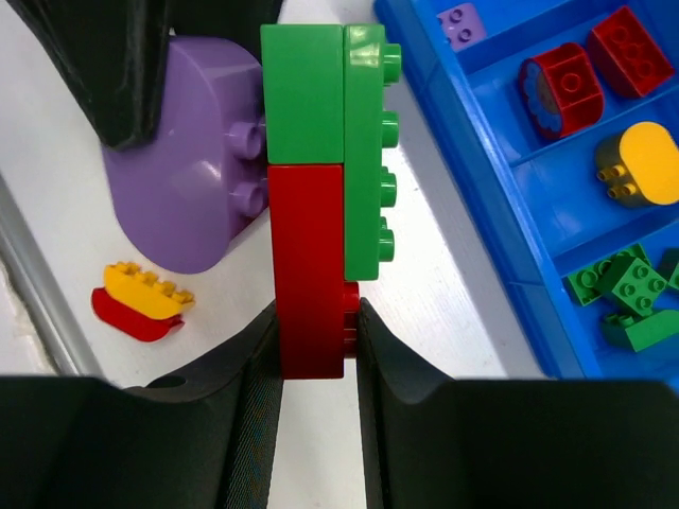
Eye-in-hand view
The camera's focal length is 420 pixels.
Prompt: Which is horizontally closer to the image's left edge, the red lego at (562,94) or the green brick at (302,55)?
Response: the green brick

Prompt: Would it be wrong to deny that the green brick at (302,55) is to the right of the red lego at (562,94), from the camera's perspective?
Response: no

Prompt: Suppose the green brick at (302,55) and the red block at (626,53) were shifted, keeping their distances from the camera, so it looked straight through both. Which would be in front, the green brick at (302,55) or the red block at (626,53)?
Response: the green brick

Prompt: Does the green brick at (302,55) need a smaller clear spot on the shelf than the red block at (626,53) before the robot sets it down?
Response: yes

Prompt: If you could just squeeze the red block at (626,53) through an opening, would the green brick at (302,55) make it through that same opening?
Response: yes

